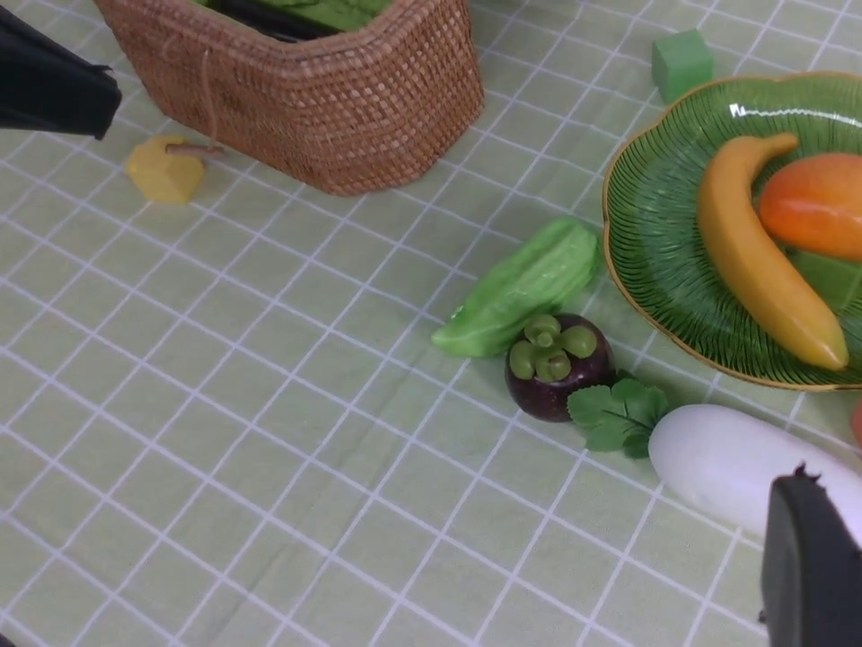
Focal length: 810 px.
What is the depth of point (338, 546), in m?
0.464
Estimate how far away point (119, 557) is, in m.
0.473
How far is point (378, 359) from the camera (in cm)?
52.6
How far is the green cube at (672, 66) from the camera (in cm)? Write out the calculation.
Actual size: about 4.6 cm
Edge pixels: (651, 77), (708, 49)
Size in pixels = sqrt((708 - 651)^2 + (77 - 49)^2) = 64 px
Distance from the camera = focal length * actual size / size in pixels = 810 * 4.6 / 64 = 58.2 cm
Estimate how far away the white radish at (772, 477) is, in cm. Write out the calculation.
Actual size: about 5.4 cm
Edge pixels: (750, 531), (791, 435)
Size in pixels = sqrt((791 - 750)^2 + (531 - 435)^2) = 104 px
Distance from the camera = focal length * actual size / size in pixels = 810 * 5.4 / 104 = 42.1 cm
